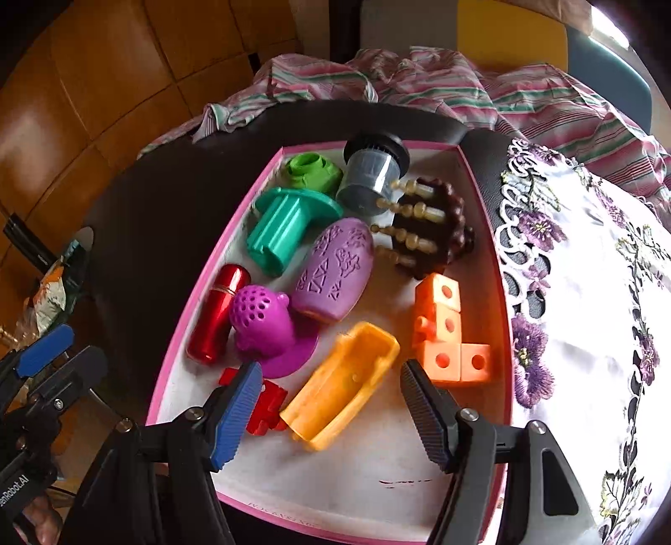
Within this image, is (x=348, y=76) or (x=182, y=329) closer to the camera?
(x=182, y=329)

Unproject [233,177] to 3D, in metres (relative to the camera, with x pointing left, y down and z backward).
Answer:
(0.129, -0.154, -0.303)

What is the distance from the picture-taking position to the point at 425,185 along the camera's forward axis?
0.450ft

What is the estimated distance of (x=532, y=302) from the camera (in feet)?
0.467

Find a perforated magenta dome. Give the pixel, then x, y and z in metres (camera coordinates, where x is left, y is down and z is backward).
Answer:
[264,327], at (0.033, 0.018, -0.128)

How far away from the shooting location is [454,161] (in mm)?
203

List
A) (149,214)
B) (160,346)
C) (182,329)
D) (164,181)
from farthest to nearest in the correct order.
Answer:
(164,181) → (149,214) → (160,346) → (182,329)

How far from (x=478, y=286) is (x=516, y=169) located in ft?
0.666

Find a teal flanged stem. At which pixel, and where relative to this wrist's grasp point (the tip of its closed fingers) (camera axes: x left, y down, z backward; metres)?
(285, 227), offset (0.032, -0.082, -0.044)

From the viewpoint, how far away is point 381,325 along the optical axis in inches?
6.06

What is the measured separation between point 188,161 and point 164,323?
368mm

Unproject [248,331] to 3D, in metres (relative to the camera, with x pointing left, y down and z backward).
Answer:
(0.042, 0.020, -0.127)

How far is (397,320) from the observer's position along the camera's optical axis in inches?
6.02

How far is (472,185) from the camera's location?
0.549 feet

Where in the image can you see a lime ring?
(310, 170)

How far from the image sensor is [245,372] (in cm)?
10.1

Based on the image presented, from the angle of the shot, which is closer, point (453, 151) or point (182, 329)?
point (182, 329)

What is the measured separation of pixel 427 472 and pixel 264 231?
177 mm

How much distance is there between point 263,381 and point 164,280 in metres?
0.174

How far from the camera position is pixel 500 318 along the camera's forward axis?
4.58 inches

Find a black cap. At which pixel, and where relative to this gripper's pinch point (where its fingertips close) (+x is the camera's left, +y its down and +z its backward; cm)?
(368, 176), offset (-2.7, -12.1, -4.3)

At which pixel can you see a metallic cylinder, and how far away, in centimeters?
(216, 315), 15.5 centimeters
